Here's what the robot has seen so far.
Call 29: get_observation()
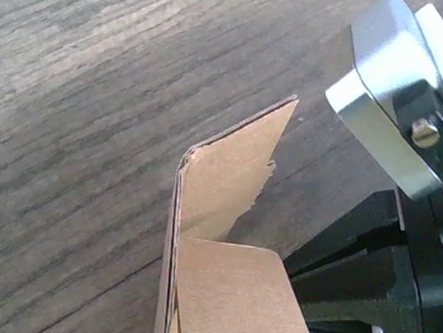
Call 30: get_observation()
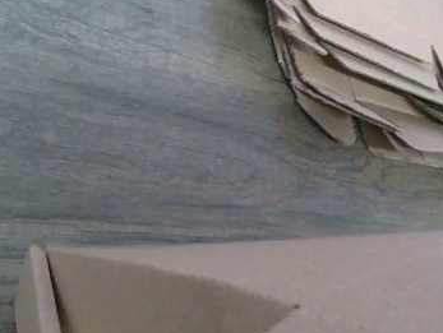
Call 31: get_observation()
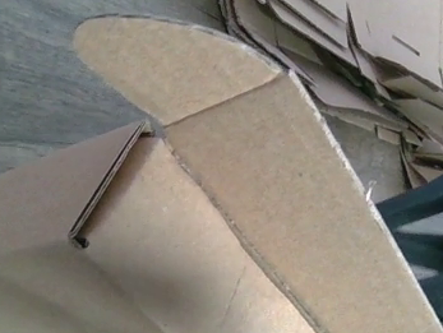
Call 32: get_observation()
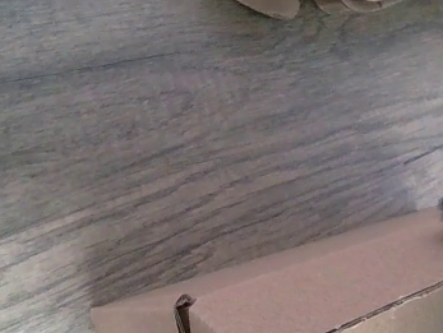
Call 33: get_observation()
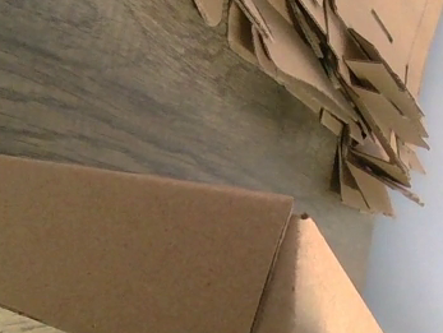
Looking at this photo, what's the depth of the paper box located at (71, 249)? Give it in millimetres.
Roughly 96 mm

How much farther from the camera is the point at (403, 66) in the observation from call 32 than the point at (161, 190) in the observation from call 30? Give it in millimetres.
87 mm

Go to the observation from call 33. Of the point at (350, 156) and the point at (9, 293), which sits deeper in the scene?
The point at (350, 156)

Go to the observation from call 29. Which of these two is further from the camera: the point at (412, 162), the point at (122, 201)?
The point at (122, 201)

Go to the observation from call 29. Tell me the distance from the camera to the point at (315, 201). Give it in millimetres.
Roughly 247 mm

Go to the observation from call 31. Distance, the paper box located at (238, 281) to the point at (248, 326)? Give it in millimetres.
Roughly 10 mm

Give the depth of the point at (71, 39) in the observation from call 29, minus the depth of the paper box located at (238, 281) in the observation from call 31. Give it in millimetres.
134 mm

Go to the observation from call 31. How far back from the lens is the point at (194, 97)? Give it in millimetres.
Roughly 75 mm

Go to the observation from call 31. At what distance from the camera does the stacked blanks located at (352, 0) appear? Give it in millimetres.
Roughly 431 mm

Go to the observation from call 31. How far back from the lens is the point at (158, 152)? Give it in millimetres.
Roughly 95 mm

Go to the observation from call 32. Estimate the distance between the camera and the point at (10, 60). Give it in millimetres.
Roughly 234 mm

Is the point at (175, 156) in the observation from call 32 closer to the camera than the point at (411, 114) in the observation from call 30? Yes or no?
Yes

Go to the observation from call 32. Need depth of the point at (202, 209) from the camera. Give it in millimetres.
Roughly 252 mm

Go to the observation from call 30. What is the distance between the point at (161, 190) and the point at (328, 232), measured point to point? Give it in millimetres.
Roughly 109 mm

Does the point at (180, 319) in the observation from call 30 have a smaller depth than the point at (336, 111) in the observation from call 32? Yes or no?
Yes

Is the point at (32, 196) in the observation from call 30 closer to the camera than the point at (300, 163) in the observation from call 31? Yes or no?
No

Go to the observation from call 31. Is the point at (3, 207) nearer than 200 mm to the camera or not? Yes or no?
Yes

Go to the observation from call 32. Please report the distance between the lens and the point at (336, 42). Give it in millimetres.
Roughly 311 mm

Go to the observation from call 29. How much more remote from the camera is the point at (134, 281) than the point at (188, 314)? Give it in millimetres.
Roughly 118 mm

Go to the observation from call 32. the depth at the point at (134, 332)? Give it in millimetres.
Roughly 163 mm

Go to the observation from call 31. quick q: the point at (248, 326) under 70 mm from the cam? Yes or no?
No

